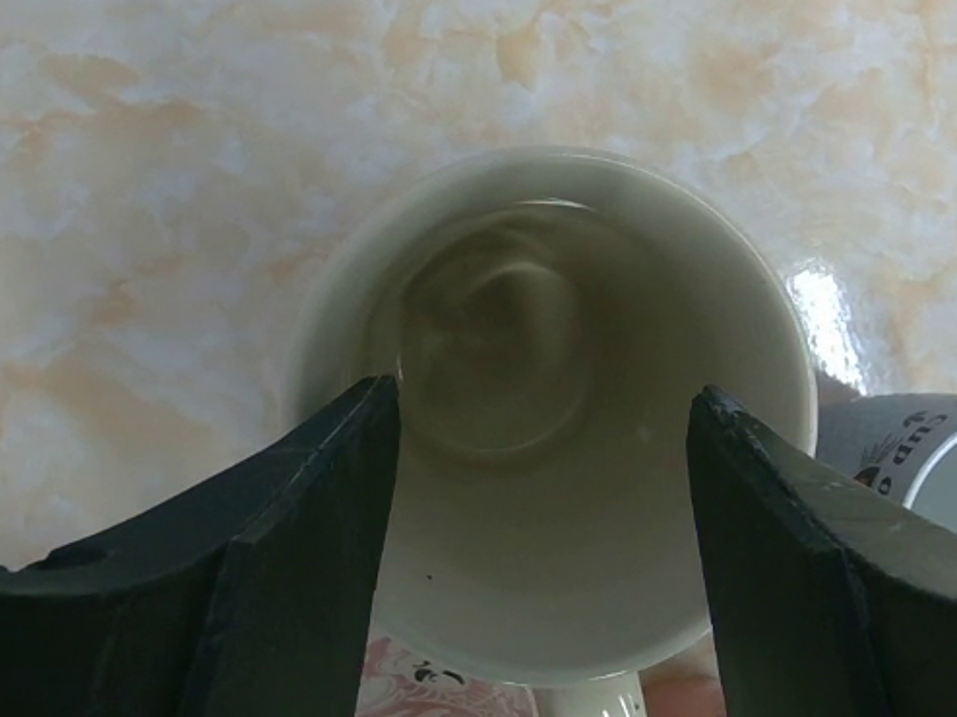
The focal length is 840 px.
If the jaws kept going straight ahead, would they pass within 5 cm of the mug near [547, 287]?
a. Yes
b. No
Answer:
b
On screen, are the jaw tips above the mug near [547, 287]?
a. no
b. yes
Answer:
a
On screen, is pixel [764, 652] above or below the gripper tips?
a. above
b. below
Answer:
b
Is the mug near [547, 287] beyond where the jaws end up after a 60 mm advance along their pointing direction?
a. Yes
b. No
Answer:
a
